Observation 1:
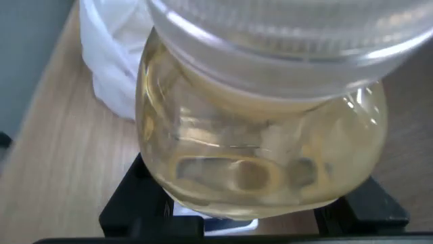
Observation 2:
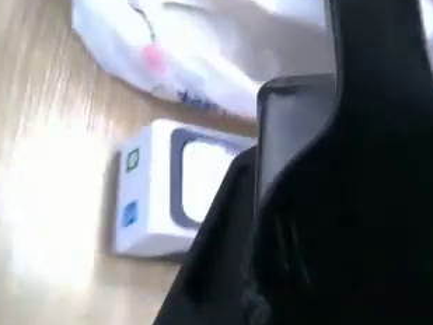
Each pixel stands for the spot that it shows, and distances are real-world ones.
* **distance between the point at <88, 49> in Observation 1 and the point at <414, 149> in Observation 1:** 0.405 m
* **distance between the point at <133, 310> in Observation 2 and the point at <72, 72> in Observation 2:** 0.173 m
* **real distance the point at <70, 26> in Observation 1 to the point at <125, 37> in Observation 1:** 0.085 m
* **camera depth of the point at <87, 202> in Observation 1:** 0.192 m
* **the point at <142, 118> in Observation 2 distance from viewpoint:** 0.376 m
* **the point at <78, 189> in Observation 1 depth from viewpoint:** 0.194 m
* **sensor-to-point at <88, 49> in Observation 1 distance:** 0.259 m
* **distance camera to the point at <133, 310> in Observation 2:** 0.308 m
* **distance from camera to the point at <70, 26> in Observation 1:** 0.316 m
